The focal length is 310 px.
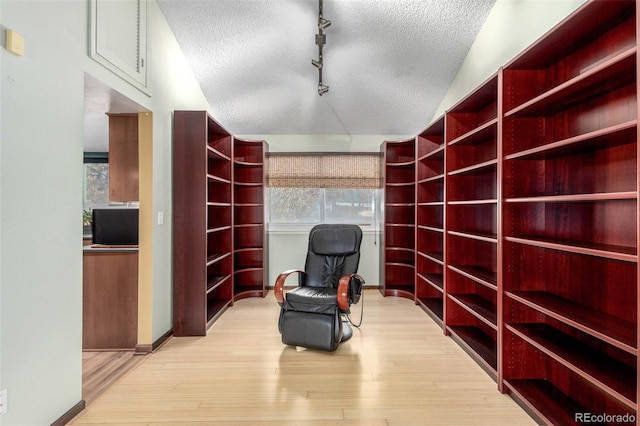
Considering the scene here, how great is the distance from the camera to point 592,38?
1710mm

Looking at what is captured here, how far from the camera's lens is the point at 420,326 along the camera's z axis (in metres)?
3.20

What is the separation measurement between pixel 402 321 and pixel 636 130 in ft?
8.36

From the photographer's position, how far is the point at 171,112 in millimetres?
2979

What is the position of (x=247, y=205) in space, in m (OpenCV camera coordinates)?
(-0.98, -0.10, 4.26)

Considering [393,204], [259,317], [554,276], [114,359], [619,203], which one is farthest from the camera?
[393,204]

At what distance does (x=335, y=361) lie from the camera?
2.45 m

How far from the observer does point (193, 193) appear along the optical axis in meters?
2.96

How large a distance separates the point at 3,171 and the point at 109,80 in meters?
1.01

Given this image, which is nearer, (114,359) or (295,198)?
(114,359)

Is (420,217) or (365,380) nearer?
(365,380)

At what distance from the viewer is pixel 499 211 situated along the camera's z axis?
208cm

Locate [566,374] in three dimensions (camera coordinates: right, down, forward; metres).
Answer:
(1.50, 0.98, 1.90)

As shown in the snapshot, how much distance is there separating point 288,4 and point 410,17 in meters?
1.18

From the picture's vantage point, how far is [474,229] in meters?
3.00

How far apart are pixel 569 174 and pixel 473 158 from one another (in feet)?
3.56

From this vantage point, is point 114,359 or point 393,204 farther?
point 393,204

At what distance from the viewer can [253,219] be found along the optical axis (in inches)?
176

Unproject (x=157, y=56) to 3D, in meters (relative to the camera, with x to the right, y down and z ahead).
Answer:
(-1.44, -1.39, 2.79)

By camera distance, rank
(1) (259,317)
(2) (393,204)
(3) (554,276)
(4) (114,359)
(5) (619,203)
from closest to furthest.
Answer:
(5) (619,203)
(3) (554,276)
(4) (114,359)
(1) (259,317)
(2) (393,204)

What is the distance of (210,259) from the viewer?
127 inches

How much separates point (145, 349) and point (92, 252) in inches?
36.3

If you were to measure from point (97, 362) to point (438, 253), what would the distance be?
11.5 feet
